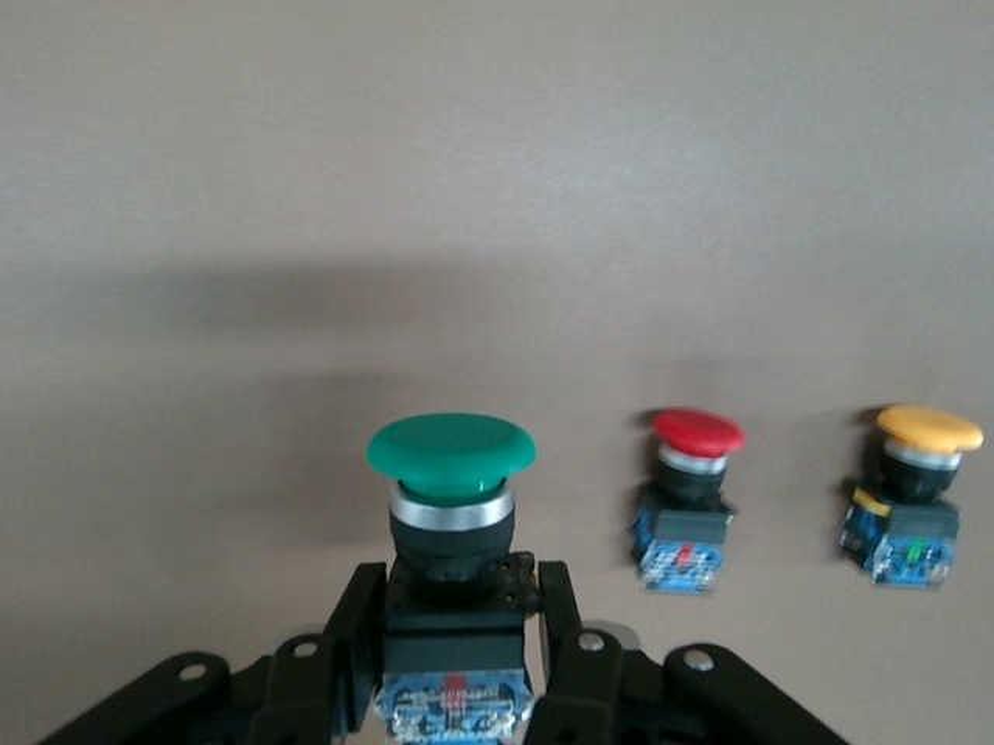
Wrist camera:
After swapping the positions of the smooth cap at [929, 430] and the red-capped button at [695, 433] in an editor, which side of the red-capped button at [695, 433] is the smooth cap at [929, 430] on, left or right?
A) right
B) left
B

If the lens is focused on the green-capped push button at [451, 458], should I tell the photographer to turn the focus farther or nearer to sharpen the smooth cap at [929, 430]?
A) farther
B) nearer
A

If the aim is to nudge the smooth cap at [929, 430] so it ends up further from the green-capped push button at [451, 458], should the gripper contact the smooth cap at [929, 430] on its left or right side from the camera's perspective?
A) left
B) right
A

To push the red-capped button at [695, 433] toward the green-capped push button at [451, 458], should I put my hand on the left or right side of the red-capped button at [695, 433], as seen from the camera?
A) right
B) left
A

